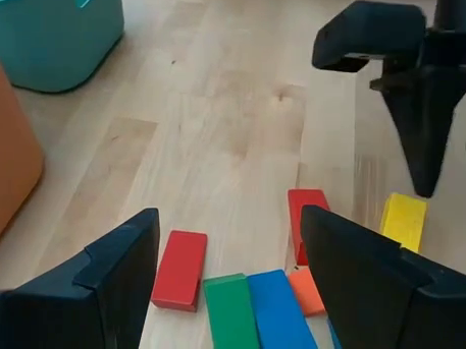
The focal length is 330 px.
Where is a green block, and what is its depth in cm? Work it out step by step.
Location: (233, 327)
Endpoints: (209, 317), (252, 310)
Size in pixels = √((252 − 209)² + (317 − 310)²) = 44 px
True size ≈ 2.8 cm
Distance = focal length × true size / size in pixels = 330 × 2.8 / 44 = 21.0 cm
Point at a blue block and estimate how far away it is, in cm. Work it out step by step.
Location: (282, 328)
Endpoints: (255, 318), (299, 308)
Size in pixels = √((299 − 255)² + (318 − 308)²) = 45 px
True size ≈ 3.0 cm
Distance = focal length × true size / size in pixels = 330 × 3.0 / 45 = 22.0 cm
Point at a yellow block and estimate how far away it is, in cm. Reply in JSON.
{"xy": [405, 210], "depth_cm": 24.2}
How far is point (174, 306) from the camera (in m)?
0.22
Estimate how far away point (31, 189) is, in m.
0.29
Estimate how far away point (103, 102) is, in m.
0.35
